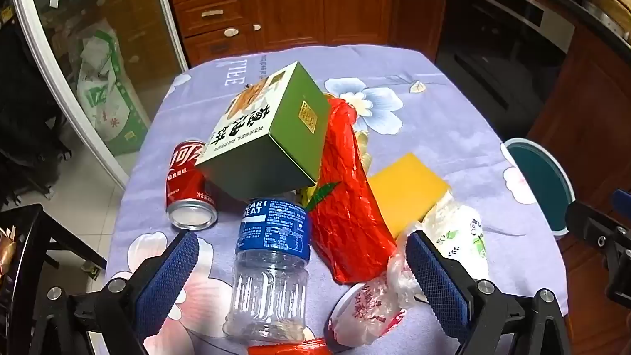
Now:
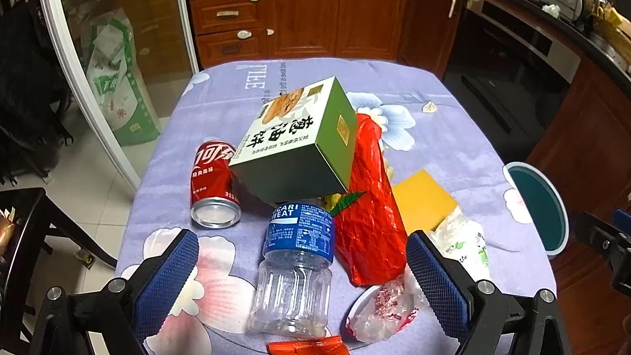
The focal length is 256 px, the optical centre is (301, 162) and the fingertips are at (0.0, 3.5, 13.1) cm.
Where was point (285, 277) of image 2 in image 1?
[255, 279]
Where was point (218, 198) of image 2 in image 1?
[191, 199]
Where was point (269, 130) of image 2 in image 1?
[231, 125]
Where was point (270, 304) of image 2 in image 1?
[243, 308]
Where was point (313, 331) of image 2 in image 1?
[291, 334]
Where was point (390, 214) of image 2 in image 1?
[367, 205]
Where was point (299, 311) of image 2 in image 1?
[270, 314]
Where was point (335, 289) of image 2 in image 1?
[317, 288]
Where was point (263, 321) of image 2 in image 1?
[237, 325]
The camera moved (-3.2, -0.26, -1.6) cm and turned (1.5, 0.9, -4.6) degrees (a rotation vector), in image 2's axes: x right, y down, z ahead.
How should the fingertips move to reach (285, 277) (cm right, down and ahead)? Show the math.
Match in image 1: (255, 279)
Lens distortion: too large to triangulate
Estimated depth ≈ 18.6 cm
Right of the camera ≈ -1.2 cm
Down from the camera ≈ 9.1 cm
From the fingertips = (right, down, depth) − fingertips = (-1.2, 9.1, 18.6) − (0.0, 3.5, 13.1) = (-1.2, 5.6, 5.5) cm
Would the fingertips close on that exact spot? no
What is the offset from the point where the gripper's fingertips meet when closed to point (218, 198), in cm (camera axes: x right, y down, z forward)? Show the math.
Match in image 1: (191, 199)
Lens distortion: too large to triangulate
Estimated depth ≈ 24.4 cm
Right of the camera ≈ -8.2 cm
Down from the camera ≈ 3.5 cm
From the fingertips = (right, down, depth) − fingertips = (-8.2, 3.5, 24.4) − (0.0, 3.5, 13.1) = (-8.2, 0.0, 11.3) cm
Would the fingertips close on that exact spot? no
